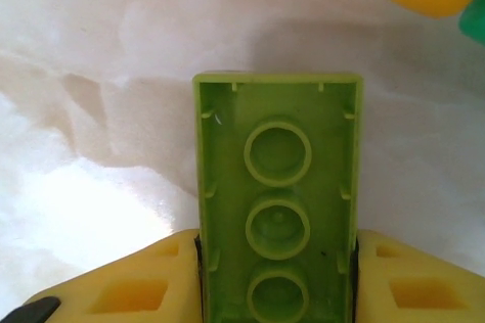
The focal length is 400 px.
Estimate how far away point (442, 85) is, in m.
0.097
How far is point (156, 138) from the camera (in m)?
0.101
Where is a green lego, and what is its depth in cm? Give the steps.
Pixel: (279, 134)
Endpoints: (200, 208), (355, 208)
Size in the image = 355 − 200 = 155 px
True size ≈ 3.1 cm
Depth = focal length × true size ÷ size in the image = 400 × 3.1 ÷ 155 = 8.0 cm
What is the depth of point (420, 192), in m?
0.101
